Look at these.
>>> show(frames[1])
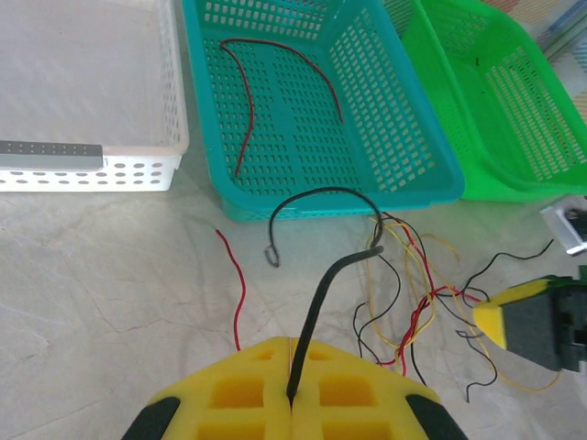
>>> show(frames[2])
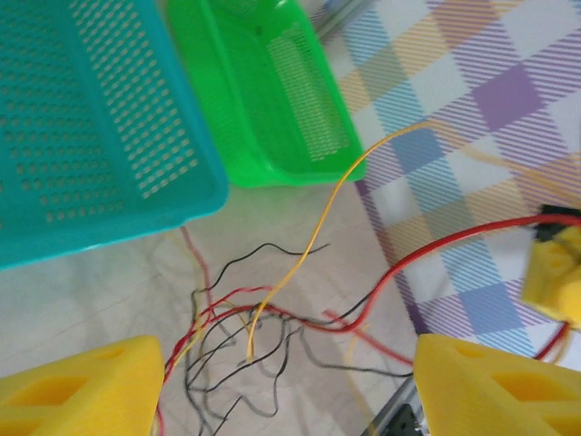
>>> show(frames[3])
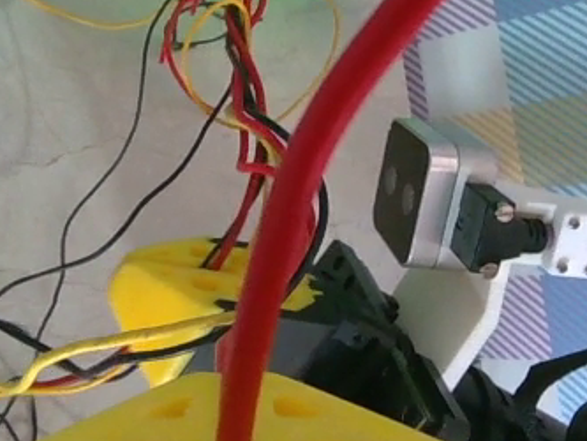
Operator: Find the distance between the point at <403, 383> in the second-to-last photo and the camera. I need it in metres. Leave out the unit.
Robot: 0.596
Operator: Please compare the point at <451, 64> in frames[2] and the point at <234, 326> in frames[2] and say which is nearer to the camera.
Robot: point at <234, 326> in frames[2]
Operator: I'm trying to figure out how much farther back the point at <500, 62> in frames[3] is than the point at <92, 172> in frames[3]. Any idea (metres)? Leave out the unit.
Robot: 0.378
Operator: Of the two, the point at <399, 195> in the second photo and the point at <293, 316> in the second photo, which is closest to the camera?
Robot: point at <293, 316> in the second photo
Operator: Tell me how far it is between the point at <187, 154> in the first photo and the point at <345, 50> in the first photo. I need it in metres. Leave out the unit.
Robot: 0.275
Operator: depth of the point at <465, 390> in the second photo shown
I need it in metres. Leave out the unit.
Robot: 0.069
